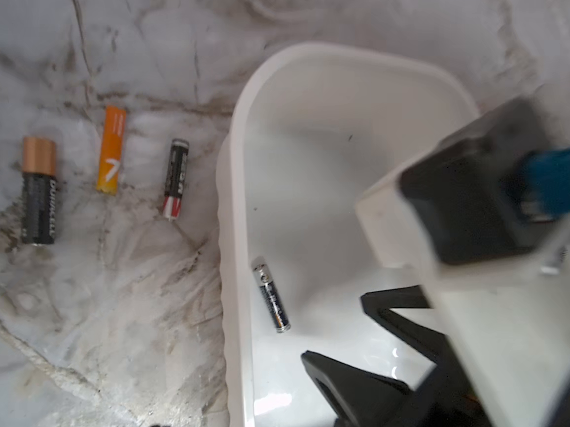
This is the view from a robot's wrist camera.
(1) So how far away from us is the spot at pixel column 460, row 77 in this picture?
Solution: 29.4 cm
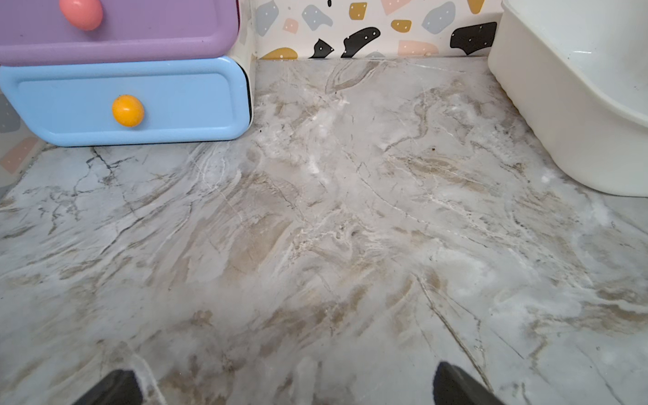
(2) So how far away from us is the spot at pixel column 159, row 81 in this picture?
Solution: 24.5 cm
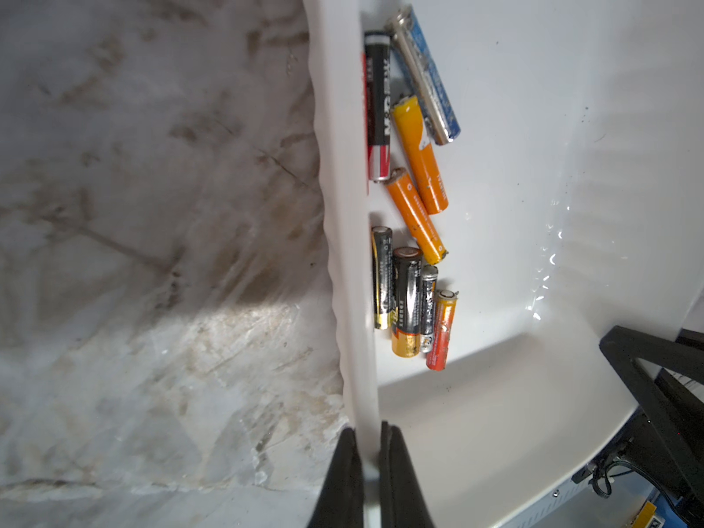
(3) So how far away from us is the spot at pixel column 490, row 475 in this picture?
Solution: 14.7 cm
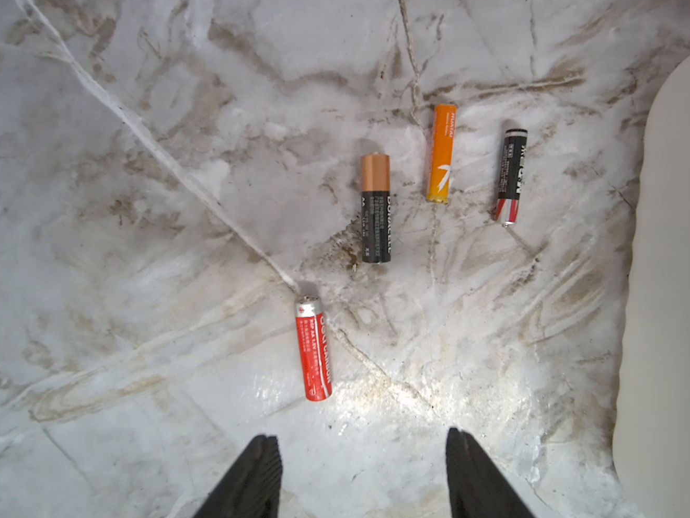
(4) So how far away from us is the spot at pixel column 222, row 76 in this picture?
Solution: 17.5 cm
